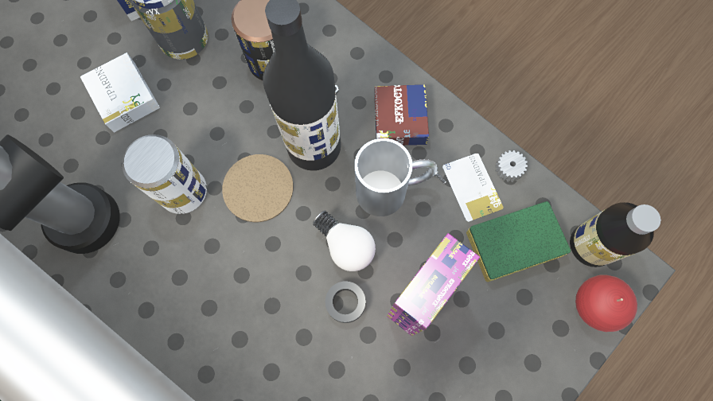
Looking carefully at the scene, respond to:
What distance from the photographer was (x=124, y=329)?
673 millimetres

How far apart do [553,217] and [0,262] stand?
0.600m

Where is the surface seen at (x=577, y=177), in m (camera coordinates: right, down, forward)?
(0.690, -0.071, 1.650)

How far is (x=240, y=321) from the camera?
674mm

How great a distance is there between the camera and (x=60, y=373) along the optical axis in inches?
9.23

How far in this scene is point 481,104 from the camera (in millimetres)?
1726

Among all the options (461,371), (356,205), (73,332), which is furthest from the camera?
(356,205)

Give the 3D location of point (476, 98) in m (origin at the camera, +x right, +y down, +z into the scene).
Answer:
(0.393, -0.335, 1.733)

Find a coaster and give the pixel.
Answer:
(258, 188)

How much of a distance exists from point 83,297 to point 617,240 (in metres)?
0.657

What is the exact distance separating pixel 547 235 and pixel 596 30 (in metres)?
1.411

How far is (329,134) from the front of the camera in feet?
2.108

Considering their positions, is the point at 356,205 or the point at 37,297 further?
the point at 356,205

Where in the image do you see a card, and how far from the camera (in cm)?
(473, 187), 72.0 cm

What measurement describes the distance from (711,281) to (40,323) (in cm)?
177.8

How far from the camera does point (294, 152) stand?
679 mm

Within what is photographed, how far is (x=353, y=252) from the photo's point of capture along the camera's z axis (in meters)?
0.641

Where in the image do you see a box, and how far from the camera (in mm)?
[119,92], 737 mm

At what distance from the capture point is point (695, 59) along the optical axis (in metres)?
1.764

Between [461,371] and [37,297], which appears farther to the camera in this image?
[461,371]
